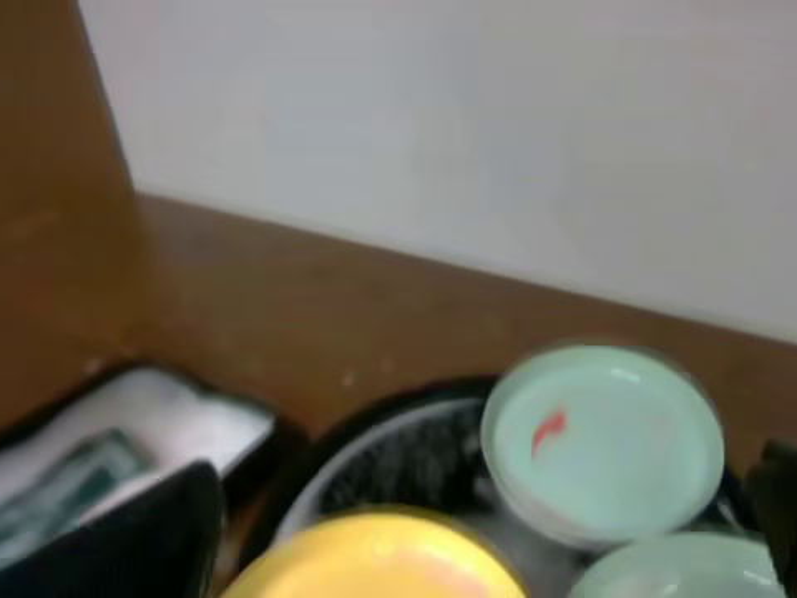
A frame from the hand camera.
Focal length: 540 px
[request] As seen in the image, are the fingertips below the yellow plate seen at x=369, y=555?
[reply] no
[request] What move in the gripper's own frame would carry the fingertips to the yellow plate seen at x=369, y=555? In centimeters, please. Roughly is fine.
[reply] left 7 / down 23 / forward 18
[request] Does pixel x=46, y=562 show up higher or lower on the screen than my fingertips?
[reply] lower
